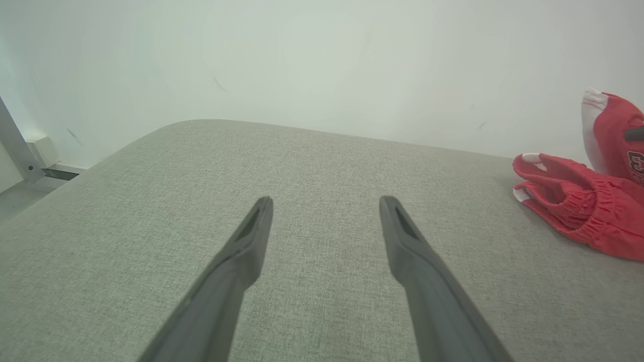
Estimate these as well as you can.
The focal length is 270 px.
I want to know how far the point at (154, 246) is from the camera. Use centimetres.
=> That's 21.8 centimetres.
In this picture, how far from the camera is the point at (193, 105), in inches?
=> It's 25.5 inches away.
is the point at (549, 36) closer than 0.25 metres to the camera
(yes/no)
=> No.
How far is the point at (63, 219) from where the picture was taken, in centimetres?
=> Maybe 24.5 centimetres.
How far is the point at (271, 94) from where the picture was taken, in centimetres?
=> The camera is 60.7 centimetres from the point at (271, 94).
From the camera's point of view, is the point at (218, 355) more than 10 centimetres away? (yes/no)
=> No.
